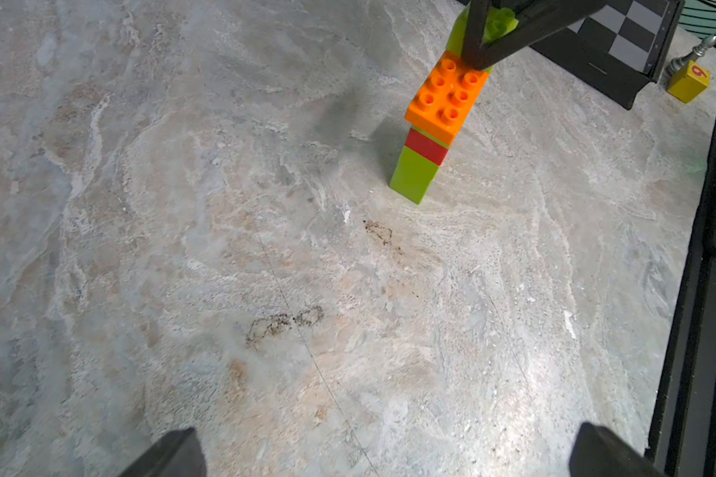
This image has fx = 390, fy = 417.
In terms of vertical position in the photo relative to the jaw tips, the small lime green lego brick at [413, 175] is further up.
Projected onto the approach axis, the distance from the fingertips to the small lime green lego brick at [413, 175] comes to 9 in.
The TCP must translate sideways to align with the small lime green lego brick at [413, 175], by 1 in right.
